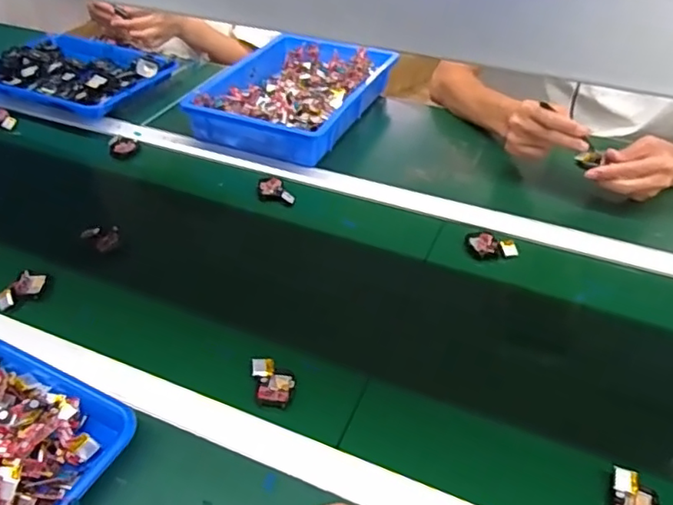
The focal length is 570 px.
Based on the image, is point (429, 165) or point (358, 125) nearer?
point (429, 165)

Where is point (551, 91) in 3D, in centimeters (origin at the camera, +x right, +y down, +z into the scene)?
(36.4, -27.1, 104.8)

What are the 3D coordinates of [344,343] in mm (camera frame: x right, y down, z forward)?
(8, 111, 683)

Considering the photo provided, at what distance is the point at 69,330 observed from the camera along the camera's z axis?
0.660m

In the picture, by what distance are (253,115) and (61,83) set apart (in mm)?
357

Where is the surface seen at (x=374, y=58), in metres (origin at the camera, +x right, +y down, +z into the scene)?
(0.065, -0.354, 1.111)

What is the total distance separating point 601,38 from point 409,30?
0.080m

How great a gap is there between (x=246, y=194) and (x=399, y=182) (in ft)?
0.747

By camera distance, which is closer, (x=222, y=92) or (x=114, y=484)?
(x=114, y=484)

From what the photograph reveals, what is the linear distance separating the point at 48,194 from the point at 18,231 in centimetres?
14.7

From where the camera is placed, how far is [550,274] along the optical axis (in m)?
0.726

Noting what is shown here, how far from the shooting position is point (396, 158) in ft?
3.034

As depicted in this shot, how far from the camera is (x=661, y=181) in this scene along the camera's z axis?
2.572 feet

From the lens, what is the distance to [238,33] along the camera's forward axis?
4.001ft

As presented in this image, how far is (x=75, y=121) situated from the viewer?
36.78 inches

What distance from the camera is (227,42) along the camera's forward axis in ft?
3.873

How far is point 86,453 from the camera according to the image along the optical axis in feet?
1.575

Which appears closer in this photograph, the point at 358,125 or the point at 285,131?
the point at 285,131

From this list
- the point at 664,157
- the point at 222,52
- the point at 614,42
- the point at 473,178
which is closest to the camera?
the point at 614,42

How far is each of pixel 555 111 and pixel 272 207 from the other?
0.393 meters

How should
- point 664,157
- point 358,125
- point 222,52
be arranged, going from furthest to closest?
1. point 222,52
2. point 358,125
3. point 664,157

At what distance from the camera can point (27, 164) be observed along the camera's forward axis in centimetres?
162.2

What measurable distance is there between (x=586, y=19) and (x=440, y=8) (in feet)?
0.197
